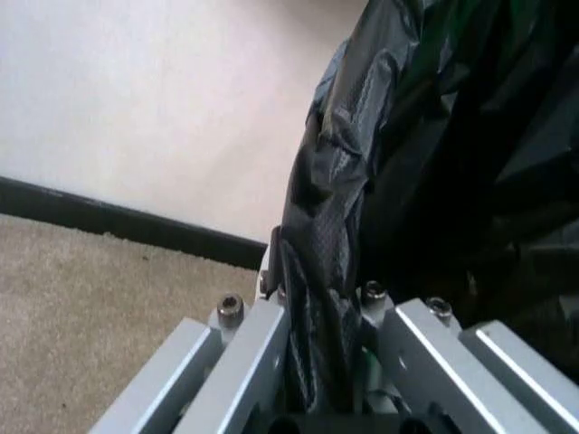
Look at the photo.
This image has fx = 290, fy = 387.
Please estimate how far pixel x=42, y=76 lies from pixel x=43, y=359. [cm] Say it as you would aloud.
thirty centimetres
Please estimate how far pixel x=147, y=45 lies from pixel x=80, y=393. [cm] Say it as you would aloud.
thirty-six centimetres
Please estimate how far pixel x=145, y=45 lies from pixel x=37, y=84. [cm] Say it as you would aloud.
seventeen centimetres
